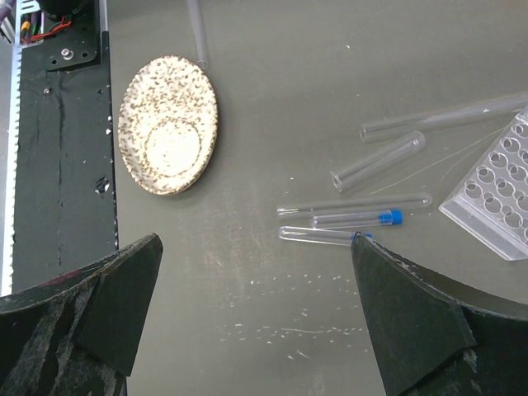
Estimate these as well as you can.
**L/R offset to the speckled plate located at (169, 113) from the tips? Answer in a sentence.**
Taken left-right from the claw, the speckled plate located at (169, 113) is located 102mm left.

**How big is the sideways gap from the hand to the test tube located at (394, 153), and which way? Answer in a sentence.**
The sideways correction needed to align the end effector with the test tube located at (394, 153) is 138mm right.

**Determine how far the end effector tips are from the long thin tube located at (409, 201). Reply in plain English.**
Distance from the fingertips to the long thin tube located at (409, 201): 221mm.

